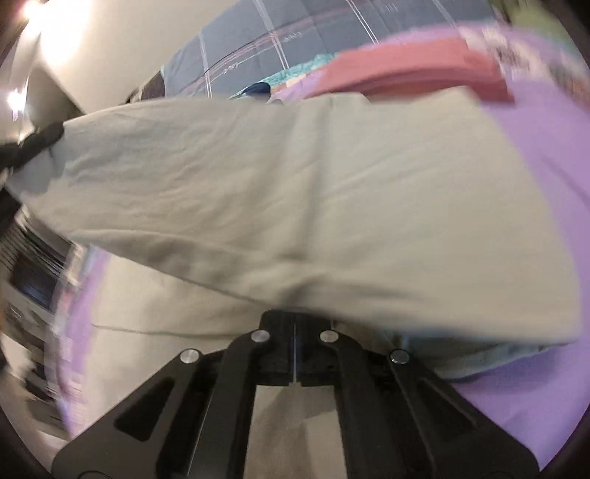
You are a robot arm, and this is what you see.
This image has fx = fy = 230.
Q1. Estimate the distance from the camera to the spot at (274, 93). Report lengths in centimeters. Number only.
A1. 56.0

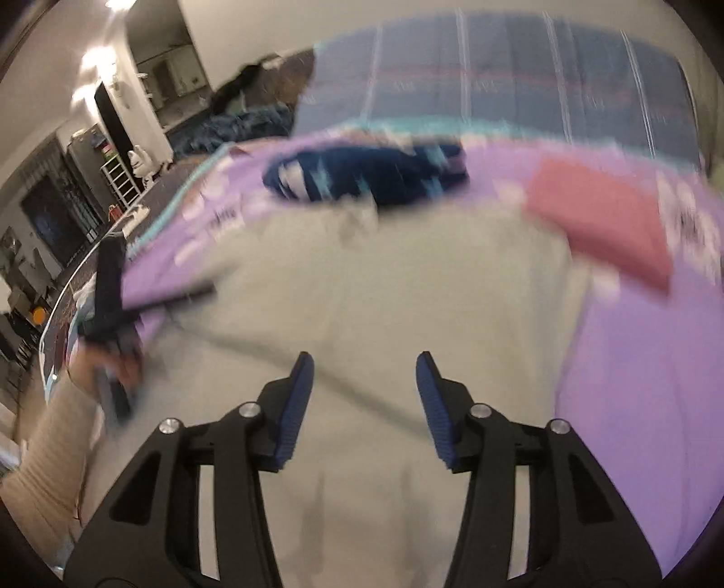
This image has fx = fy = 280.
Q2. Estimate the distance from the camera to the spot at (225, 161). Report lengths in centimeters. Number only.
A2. 70.3

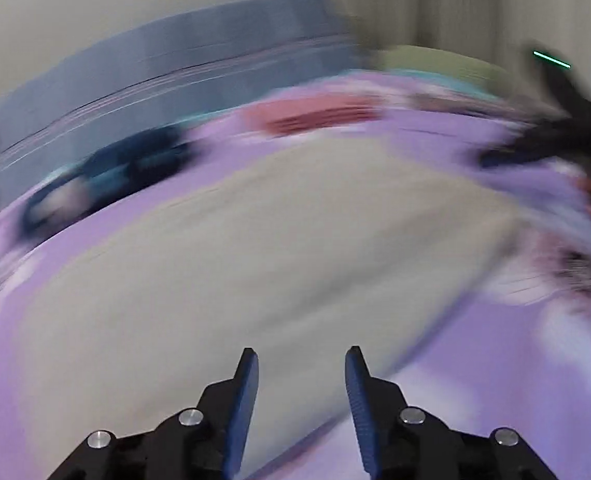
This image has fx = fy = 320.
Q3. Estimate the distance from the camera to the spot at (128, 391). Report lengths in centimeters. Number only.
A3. 17.8

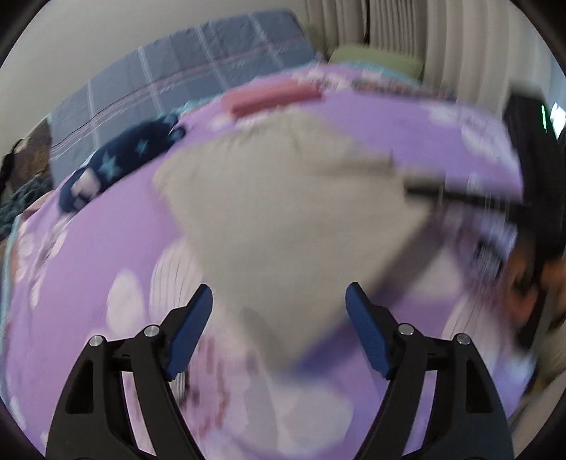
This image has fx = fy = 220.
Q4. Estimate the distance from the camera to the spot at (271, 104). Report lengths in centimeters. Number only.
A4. 38.9

